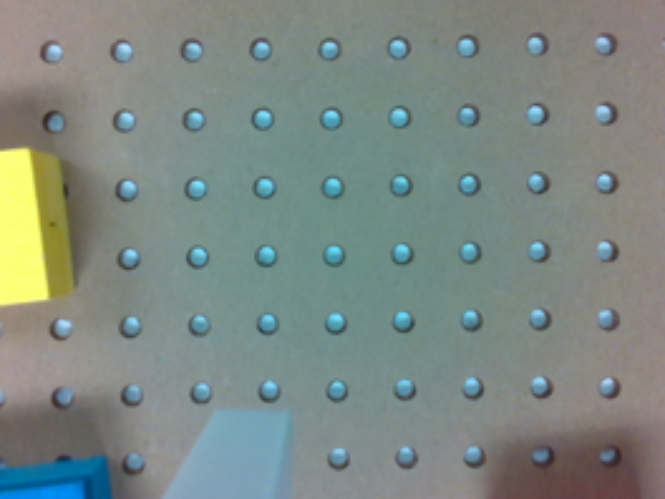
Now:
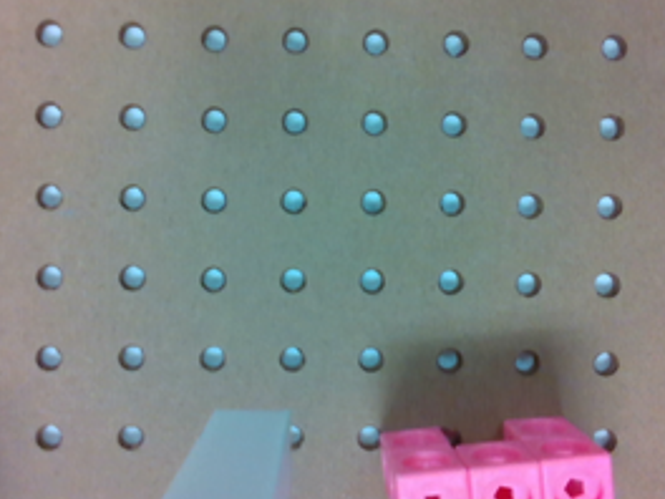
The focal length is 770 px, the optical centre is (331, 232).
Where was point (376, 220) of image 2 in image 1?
[474, 335]
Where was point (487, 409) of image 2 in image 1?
[577, 496]
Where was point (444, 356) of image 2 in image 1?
[538, 452]
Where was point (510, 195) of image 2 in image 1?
[590, 310]
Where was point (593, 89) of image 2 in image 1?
[658, 217]
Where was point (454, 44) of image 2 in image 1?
[536, 182]
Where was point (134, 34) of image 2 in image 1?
[265, 186]
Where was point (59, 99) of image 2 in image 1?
[205, 243]
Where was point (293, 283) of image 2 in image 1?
[404, 391]
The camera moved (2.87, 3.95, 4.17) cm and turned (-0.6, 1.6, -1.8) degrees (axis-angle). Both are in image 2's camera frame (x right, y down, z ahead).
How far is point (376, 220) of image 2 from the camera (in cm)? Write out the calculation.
Match in image 1: (474, 335)
Lens distortion: small
Without the rotation = (474, 335) rotated by (0.6, -1.6, 1.8) degrees = (449, 330)
Shift in y = 330 - 220 = 110 px
Pixels from centre = 330 - 232 = 98 px
Depth = (focal length * move down - pixels from centre * move ahead) / shift = (770 * 3.95 - 98 * 4.17) / 110 = (3041.5 - 408.66) / 110 = 2632.84 / 110 = 23.9 cm
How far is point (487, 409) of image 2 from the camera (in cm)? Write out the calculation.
Match in image 1: (577, 496)
Lens distortion: small
Without the rotation = (577, 496) rotated by (0.6, -1.6, 1.8) degrees = (545, 492)
Shift in y = 492 - 409 = 83 px
Pixels from centre = 492 - 232 = 260 px
Depth = (focal length * move down - pixels from centre * move ahead) / shift = (770 * 3.95 - 260 * 4.17) / 83 = (3041.5 - 1084.2) / 83 = 1957.3 / 83 = 23.6 cm
